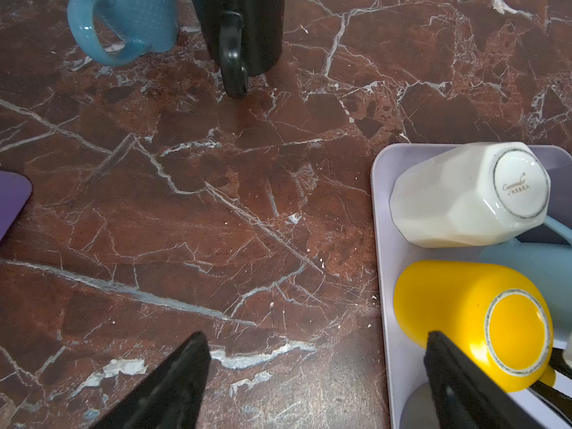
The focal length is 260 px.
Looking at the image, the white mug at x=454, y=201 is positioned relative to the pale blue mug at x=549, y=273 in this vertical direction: up.
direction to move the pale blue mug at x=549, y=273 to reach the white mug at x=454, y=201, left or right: left
